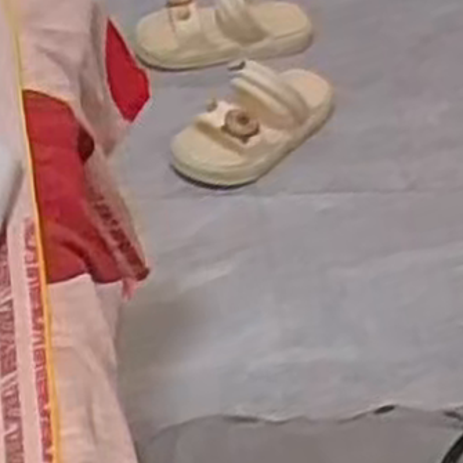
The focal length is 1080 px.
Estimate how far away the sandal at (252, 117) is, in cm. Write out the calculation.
Opposite edges: (193, 183), (307, 69)
Actual span ~ 20.4 cm
Span in the image = sqrt((307 - 193)**2 + (183 - 69)**2) = 161 px
Distance = focal length * actual span / span in the image = 1080 * 20.4 / 161 = 136.8 cm
